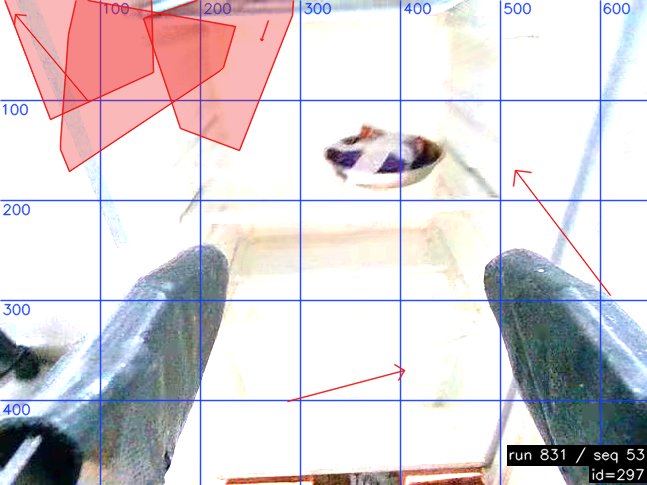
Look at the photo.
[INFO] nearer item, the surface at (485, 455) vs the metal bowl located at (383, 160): The metal bowl located at (383, 160)
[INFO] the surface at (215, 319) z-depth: 4in
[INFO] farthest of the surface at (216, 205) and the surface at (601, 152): The surface at (216, 205)
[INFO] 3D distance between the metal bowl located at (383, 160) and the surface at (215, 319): 17in
